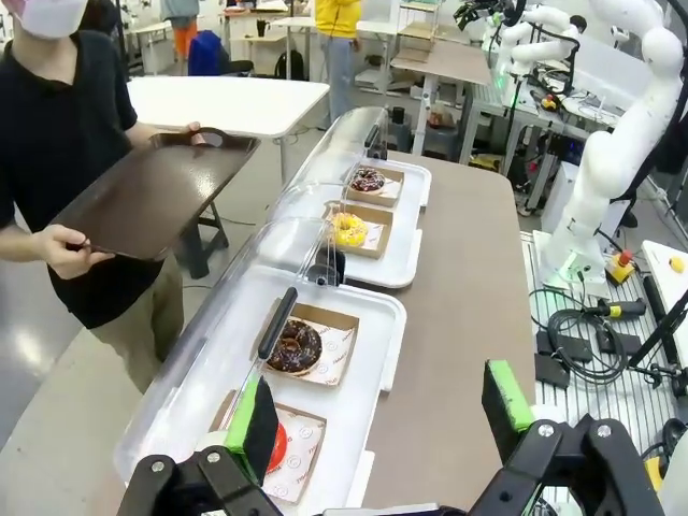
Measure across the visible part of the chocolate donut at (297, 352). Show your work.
Actual span ≈ 8.2 cm
Edges: (287, 372), (310, 325)
Span in pixels = sqrt((310 - 287)^2 + (372 - 325)^2) = 52 px
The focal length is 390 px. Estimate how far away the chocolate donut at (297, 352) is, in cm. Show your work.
Distance = focal length * actual span / span in pixels = 390 * 8.2 / 52 = 61.5 cm
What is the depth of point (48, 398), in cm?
124.0
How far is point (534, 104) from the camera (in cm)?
211.8
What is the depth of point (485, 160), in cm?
252.0
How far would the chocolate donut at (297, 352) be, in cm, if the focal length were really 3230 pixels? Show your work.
Distance = focal length * actual span / span in pixels = 3230 * 8.2 / 52 = 509.3 cm
